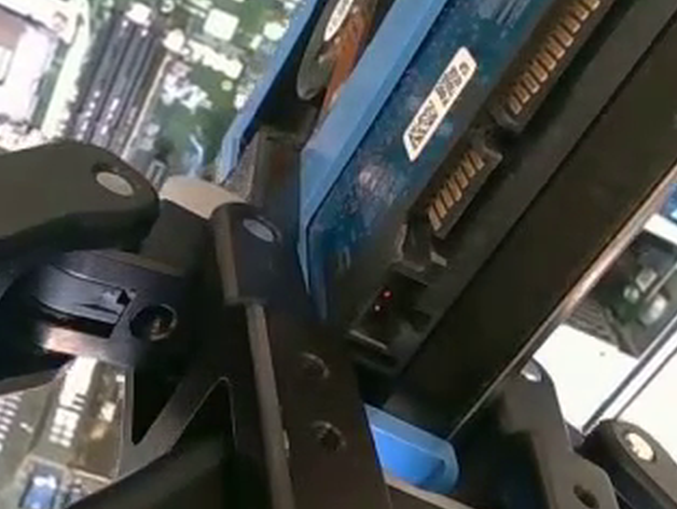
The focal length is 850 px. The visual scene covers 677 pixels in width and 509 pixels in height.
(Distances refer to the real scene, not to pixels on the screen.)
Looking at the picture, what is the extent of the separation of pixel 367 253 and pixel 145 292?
0.03 m

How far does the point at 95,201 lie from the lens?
97mm

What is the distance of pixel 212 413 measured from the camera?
92mm

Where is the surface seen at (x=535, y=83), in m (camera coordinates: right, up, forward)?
(0.022, 0.019, 0.095)

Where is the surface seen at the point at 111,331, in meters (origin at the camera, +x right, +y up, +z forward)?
(-0.028, -0.009, 0.103)

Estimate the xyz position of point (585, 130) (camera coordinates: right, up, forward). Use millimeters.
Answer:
(27, 13, 93)

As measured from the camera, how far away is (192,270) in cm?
10.6

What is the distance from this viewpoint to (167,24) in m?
0.43

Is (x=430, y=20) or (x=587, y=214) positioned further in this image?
(x=430, y=20)

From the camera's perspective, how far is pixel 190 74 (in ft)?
1.45

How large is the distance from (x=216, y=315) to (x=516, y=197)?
3.7 cm

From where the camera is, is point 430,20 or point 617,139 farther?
point 430,20

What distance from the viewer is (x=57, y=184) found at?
0.10 meters

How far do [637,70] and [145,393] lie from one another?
6.9 cm

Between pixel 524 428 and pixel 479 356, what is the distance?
1.1 cm

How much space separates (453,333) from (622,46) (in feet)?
0.13

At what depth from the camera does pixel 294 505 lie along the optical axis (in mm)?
71

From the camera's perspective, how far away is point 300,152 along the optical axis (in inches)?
5.65

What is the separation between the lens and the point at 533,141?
0.10 metres

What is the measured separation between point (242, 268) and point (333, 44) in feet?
0.23
